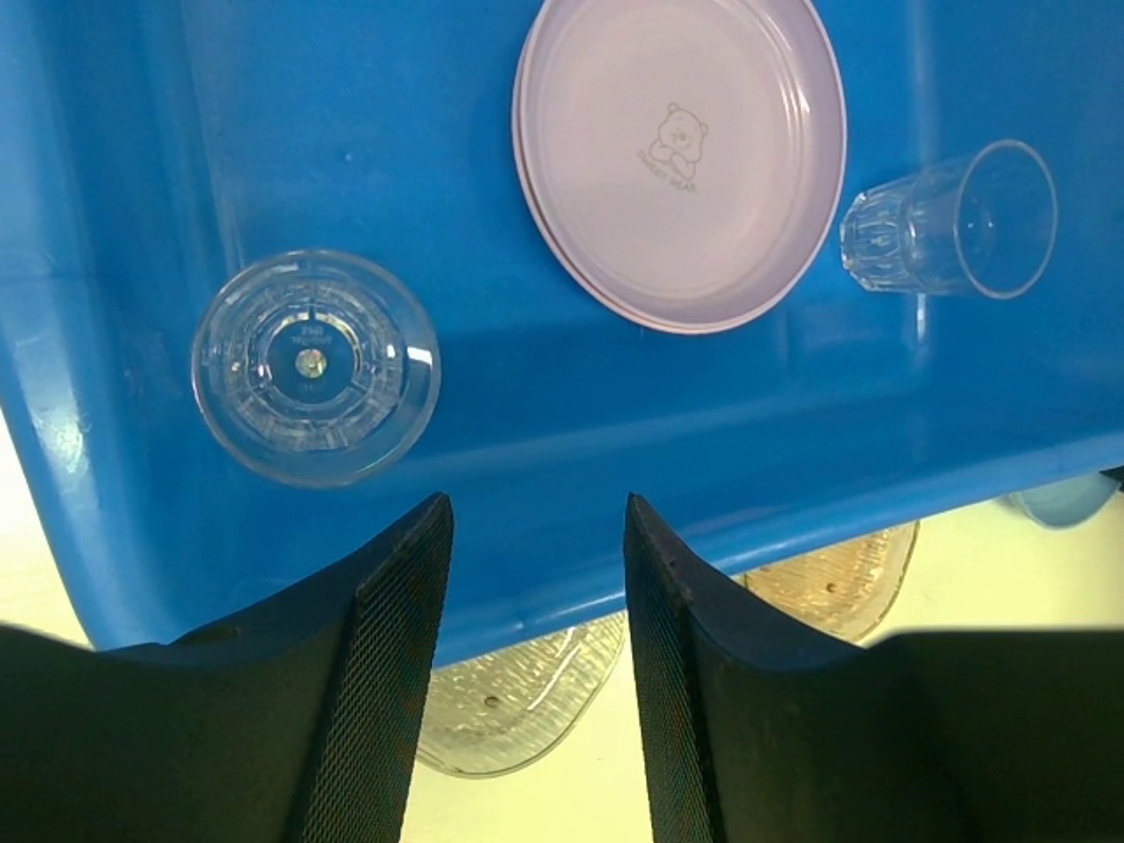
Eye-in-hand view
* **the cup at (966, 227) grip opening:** 7.1 centimetres
